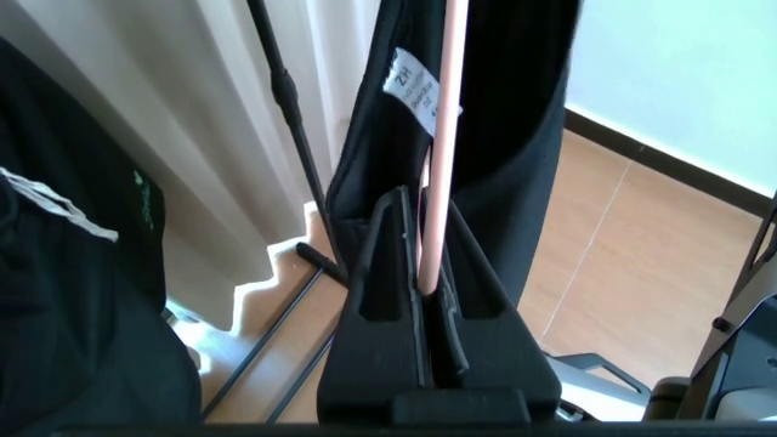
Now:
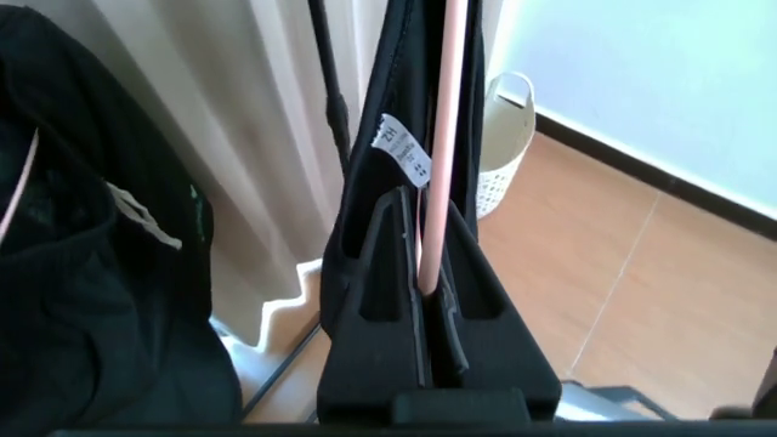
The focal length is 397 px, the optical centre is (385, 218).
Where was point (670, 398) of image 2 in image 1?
[635, 362]
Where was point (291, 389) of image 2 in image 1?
[266, 370]
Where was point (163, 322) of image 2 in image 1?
[100, 318]
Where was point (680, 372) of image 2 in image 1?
[645, 335]
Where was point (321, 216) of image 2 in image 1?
[287, 195]
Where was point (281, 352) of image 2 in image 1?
[254, 335]
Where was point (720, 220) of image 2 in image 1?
[686, 187]
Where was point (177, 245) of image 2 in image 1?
[113, 237]
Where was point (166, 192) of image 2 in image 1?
[103, 180]
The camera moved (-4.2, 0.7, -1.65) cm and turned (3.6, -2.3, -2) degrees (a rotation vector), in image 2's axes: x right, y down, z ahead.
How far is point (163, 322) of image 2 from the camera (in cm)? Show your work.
Same point in image 1: (100, 318)
Lens distortion: small
With the camera's turn undone = (100, 318) rotated by (-3.6, 2.3, 2) degrees = (115, 332)
Shift in x = 115 - 163 = -48 px
Pixels from centre = 115 - 385 = -270 px
Depth = (focal length * move right - pixels from centre * move ahead) / shift = (397 * (-4.2) - (-270) * (-1.65)) / (-48) = (-1667.4 - 445.5) / (-48) = -2112.9 / (-48) = 44.0 cm
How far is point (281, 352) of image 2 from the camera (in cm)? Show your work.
Same point in image 1: (254, 335)
Lens distortion: small
With the camera's turn undone = (254, 335) rotated by (-3.6, 2.3, 2) degrees = (265, 357)
Shift in x = 265 - 281 = -16 px
Pixels from centre = 265 - 385 = -120 px
Depth = (focal length * move right - pixels from centre * move ahead) / shift = (397 * (-4.2) - (-120) * (-1.65)) / (-16) = (-1667.4 - 198) / (-16) = -1865.4 / (-16) = 116.6 cm
